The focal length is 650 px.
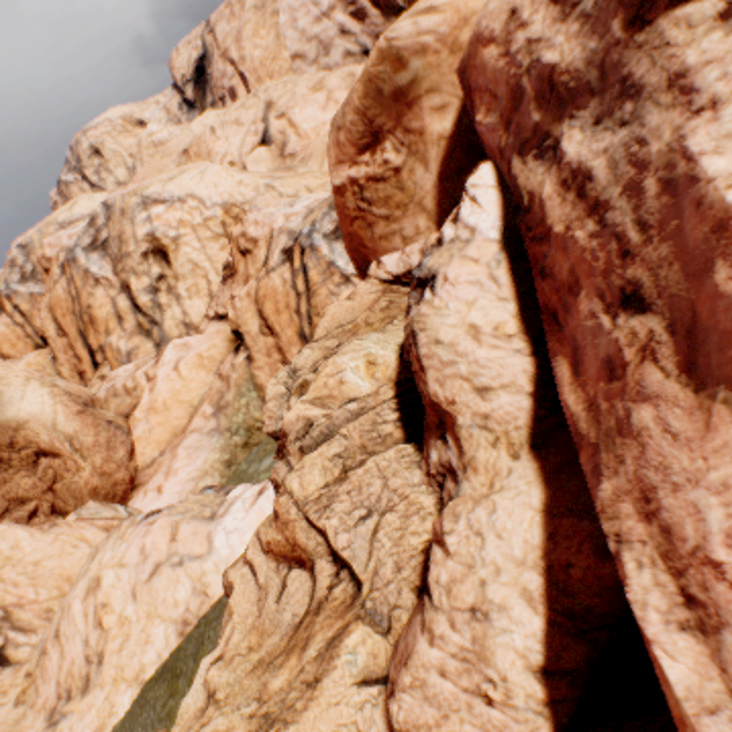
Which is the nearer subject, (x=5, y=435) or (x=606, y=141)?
(x=606, y=141)

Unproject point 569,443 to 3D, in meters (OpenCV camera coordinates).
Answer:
(1.60, 0.62, 5.61)

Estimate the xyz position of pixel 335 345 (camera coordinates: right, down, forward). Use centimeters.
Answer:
(-47, -29, 901)

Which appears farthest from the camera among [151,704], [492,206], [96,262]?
[96,262]

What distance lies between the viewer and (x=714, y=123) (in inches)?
152

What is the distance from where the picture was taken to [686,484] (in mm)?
3810

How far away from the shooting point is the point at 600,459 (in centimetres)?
457

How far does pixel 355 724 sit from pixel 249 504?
664 centimetres

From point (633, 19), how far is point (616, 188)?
121cm

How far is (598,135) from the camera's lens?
494 centimetres

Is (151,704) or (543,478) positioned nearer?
(543,478)

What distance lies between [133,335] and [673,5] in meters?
43.8

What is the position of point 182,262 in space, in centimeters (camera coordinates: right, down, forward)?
(-1282, -722, 4357)

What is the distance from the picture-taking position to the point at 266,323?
28.7m

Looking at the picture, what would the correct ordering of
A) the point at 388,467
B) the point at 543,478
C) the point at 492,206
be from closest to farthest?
the point at 543,478 → the point at 492,206 → the point at 388,467

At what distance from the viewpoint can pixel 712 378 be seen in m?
3.69

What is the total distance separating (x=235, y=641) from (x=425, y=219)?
6093 mm

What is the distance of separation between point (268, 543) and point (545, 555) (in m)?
4.01

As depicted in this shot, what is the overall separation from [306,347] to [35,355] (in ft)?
183

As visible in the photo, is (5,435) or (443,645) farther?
(5,435)

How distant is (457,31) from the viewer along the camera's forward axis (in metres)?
7.75

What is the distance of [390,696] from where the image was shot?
5970 mm

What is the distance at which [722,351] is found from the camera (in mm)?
3607
